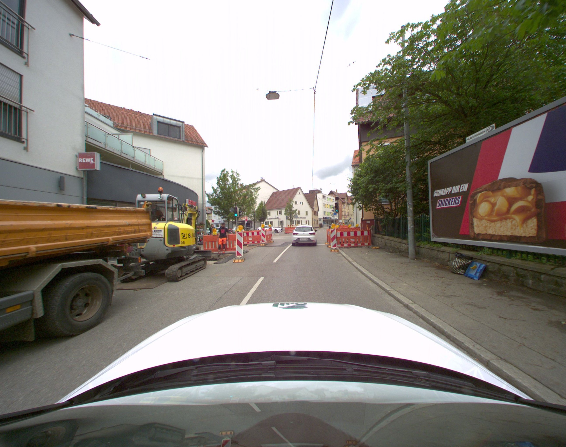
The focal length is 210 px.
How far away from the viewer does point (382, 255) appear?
9.55 meters

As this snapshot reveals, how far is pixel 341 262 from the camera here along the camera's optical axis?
27.4 feet

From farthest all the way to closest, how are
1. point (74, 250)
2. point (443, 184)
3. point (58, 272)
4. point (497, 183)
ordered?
point (443, 184)
point (497, 183)
point (74, 250)
point (58, 272)

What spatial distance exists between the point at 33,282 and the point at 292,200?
4635 cm

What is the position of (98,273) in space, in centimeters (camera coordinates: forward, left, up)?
(345, 307, -83)

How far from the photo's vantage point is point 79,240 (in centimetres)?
311

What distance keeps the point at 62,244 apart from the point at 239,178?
73.5 ft

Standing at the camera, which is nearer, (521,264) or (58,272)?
(58,272)

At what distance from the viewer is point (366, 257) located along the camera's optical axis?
8.97m

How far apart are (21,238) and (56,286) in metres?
0.87

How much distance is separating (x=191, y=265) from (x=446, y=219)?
8.21 m

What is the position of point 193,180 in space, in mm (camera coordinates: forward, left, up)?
(22781, 10032, 4443)

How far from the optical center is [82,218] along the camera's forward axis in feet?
10.5

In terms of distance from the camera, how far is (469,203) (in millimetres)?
5743

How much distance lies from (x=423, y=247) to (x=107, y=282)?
912 centimetres

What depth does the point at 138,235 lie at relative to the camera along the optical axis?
4296mm

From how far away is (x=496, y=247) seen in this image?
4980mm

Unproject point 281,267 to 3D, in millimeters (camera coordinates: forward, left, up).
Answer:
(7445, 185, -1581)

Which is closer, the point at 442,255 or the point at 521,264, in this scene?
the point at 521,264

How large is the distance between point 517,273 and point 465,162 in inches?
118

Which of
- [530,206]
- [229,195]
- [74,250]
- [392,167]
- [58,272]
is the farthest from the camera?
[229,195]

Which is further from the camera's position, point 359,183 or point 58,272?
point 359,183

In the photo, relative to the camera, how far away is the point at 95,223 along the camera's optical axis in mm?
3341
